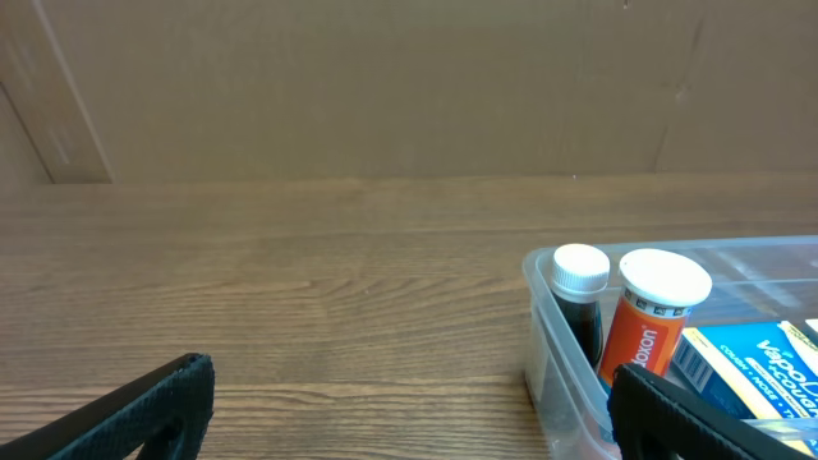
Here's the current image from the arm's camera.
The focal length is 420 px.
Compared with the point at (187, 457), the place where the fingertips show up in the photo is higher.
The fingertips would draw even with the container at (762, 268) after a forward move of 163mm.
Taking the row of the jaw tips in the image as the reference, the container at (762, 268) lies above it.
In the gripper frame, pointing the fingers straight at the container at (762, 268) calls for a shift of 232mm right and 69mm down.
